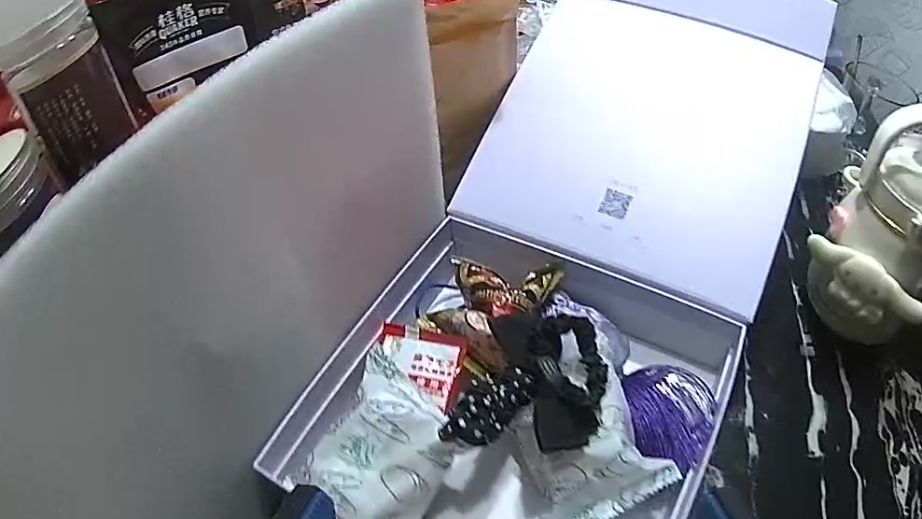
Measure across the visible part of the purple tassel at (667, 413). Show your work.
Physical span ≈ 5.8 cm
Edge pixels: (624, 393), (711, 433)
Span in the image = √((711 - 624)² + (433 - 393)²) = 96 px
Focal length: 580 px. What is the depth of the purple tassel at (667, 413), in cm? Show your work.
Distance = focal length × physical span / span in the image = 580 × 5.8 / 96 = 35.0 cm
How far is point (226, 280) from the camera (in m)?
0.237
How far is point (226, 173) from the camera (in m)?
0.214
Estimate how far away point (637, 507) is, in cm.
34.1
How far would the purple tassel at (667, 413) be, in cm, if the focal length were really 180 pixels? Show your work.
Distance = focal length × physical span / span in the image = 180 × 5.8 / 96 = 10.9 cm
